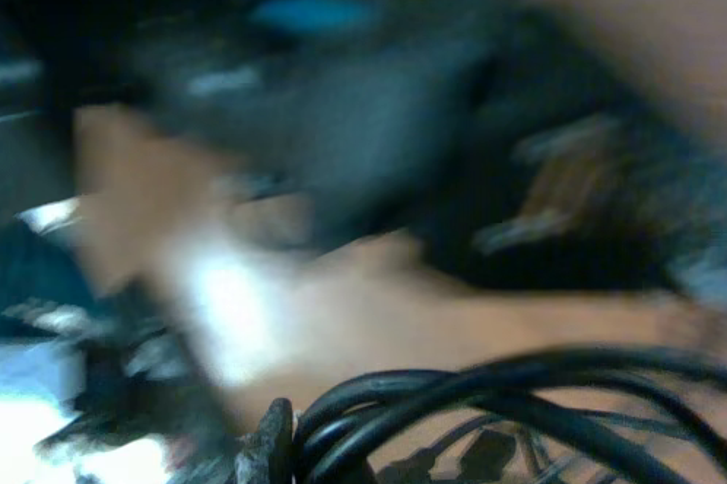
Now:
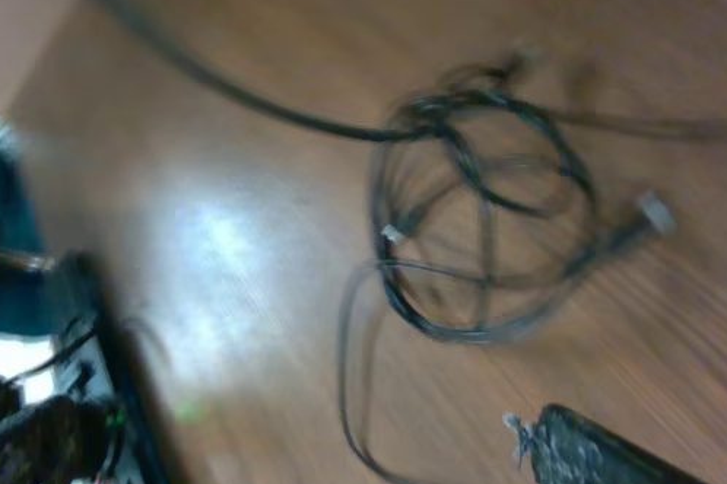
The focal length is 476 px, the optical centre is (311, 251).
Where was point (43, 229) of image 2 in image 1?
[96, 267]
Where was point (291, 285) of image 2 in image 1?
[324, 280]
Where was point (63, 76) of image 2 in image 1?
[115, 149]
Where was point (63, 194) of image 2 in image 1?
[117, 238]
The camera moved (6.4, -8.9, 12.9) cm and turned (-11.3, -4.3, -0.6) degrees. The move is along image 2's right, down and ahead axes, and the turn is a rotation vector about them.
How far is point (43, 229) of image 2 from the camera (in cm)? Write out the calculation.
Match in image 1: (96, 267)
Lens distortion: small
Without the rotation = (96, 267) rotated by (11.3, 4.3, 0.6) degrees = (136, 171)
Disparity in x = 136 - 43 = 93 px
Pixels from centre = 136 - 311 = -175 px
Depth = (focal length * move right - pixels from centre * move ahead) / disparity = (476 * 6.4 - (-175) * 12.9) / 93 = (3046.4 - (-2257.5)) / 93 = 5303.9 / 93 = 57.0 cm
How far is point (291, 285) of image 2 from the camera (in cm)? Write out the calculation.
Match in image 1: (324, 280)
Lens distortion: small
Without the rotation = (324, 280) rotated by (11.3, 4.3, 0.6) degrees = (360, 186)
Disparity in y = 186 - 285 = -99 px
Pixels from centre = 186 - 251 = -65 px
Depth = (focal length * move down - pixels from centre * move ahead) / disparity = (476 * (-8.9) - (-65) * 12.9) / (-99) = (-4236.4 - (-838.5)) / (-99) = -3397.9 / (-99) = 34.3 cm
